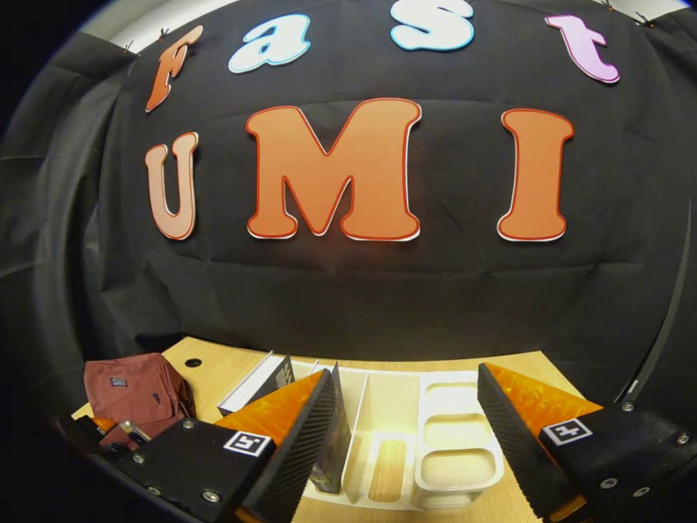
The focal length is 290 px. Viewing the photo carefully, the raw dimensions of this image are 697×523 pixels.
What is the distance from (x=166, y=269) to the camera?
0.731m

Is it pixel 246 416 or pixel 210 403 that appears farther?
pixel 210 403

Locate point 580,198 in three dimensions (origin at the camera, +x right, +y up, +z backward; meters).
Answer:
(0.453, 0.138, -0.409)

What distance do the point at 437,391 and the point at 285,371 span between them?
21.0cm

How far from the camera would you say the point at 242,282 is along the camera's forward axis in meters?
0.658

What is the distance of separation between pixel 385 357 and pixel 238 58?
0.958 metres

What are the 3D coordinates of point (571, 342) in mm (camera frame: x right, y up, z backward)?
(574, -261, -549)

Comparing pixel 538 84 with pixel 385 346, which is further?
pixel 385 346

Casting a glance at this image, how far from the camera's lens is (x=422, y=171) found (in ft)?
1.508

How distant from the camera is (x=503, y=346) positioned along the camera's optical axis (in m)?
0.614

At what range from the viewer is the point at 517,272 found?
1.652 feet

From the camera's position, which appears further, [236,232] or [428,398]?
[236,232]

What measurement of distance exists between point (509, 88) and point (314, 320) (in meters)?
0.709

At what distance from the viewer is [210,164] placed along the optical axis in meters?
0.555

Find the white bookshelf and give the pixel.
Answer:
(453, 442)

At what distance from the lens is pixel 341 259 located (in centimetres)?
56.5

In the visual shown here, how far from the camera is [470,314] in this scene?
0.578m

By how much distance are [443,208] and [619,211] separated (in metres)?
0.427
